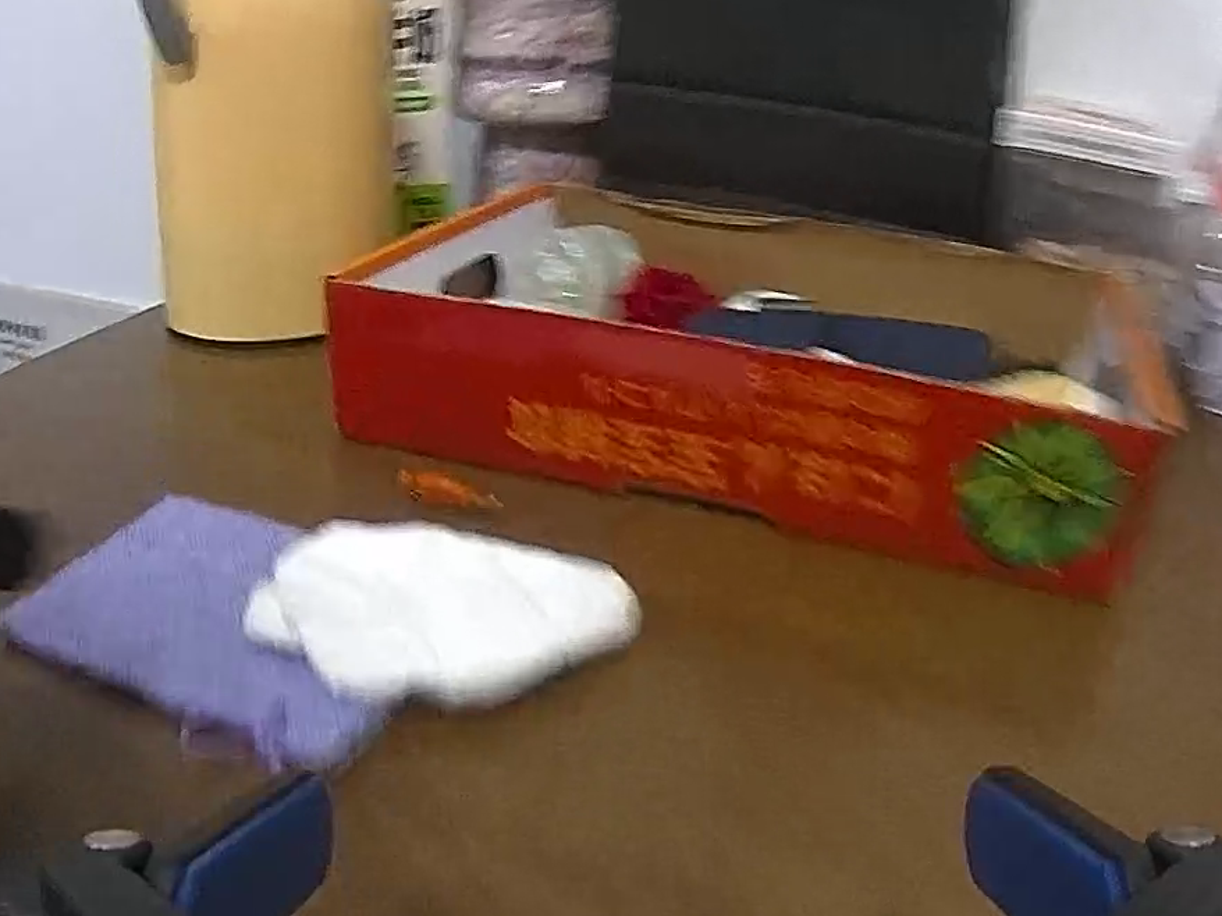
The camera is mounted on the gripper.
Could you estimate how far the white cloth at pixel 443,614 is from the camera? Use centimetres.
It's roughly 28.7 centimetres from the lens.

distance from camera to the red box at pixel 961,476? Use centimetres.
About 33.8 centimetres from the camera.

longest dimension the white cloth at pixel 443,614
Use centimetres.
Maybe 11.7 centimetres.

